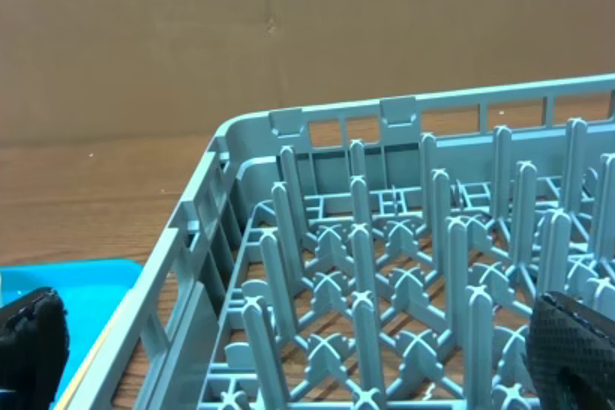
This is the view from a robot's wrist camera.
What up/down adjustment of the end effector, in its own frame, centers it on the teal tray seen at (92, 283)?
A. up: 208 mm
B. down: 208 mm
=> B.
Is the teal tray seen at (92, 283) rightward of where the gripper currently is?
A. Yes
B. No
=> B.
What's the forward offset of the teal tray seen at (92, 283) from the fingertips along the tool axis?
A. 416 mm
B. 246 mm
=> B.
